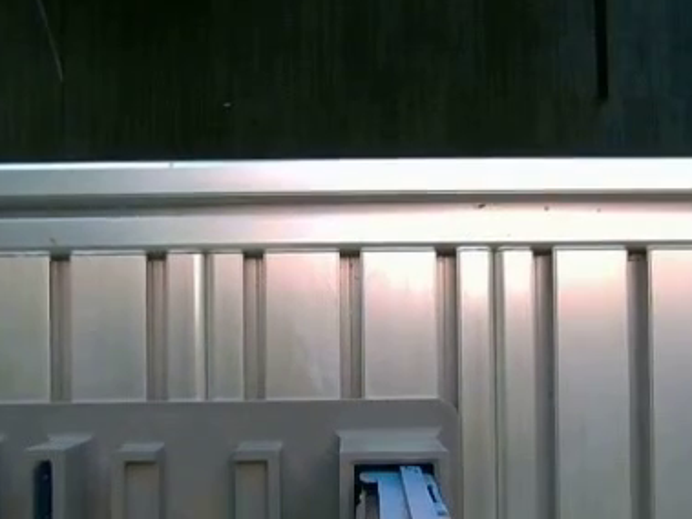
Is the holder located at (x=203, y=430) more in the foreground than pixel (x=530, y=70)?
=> yes
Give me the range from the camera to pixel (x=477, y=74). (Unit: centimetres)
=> ~115.1 cm
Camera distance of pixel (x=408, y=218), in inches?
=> ~11.9 in
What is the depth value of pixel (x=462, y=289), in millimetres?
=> ~298 mm
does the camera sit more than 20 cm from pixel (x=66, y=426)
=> yes
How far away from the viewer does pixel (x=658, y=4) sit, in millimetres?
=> ~1179 mm
